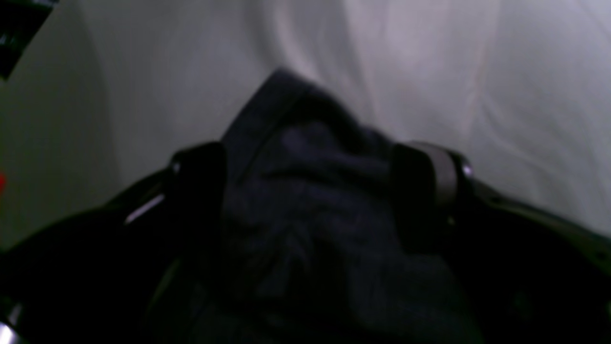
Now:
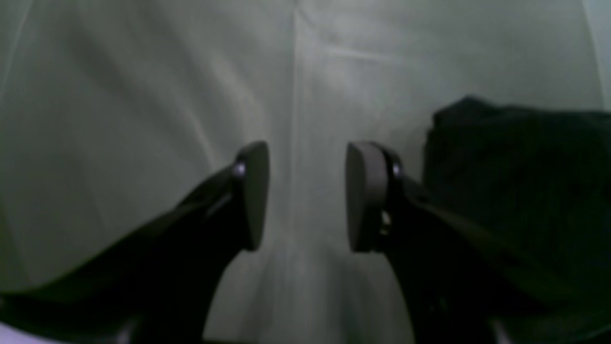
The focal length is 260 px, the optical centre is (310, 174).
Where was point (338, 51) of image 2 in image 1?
[510, 144]
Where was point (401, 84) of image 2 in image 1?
[558, 195]
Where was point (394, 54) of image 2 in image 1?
[557, 165]
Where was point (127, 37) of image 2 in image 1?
[314, 56]
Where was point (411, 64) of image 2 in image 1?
[569, 178]
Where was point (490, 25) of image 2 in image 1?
out of view
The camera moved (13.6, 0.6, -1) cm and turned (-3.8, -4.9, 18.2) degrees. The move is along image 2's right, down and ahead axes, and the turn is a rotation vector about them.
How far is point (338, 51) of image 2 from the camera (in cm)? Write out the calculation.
Same point in image 1: (510, 144)
Lens distortion: small
Corrected for the turn = (510, 144) rotated by (3.8, 4.9, -18.2) degrees = (527, 53)
Parallax in x = 527 - 338 = 189 px
Pixels from centre = 527 - 310 = 217 px
Depth = (focal length * move right - pixels from centre * move ahead) / parallax = (260 * 13.6 - 217 * (-1)) / 189 = (3536 - (-217)) / 189 = 3753 / 189 = 19.9 cm
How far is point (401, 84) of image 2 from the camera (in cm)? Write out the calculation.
Same point in image 1: (558, 195)
Lens distortion: small
Corrected for the turn = (558, 195) rotated by (3.8, 4.9, -18.2) degrees = (597, 89)
Parallax in x = 597 - 401 = 196 px
Pixels from centre = 597 - 310 = 287 px
Depth = (focal length * move right - pixels from centre * move ahead) / parallax = (260 * 13.6 - 287 * (-1)) / 196 = (3536 - (-287)) / 196 = 3823 / 196 = 19.5 cm
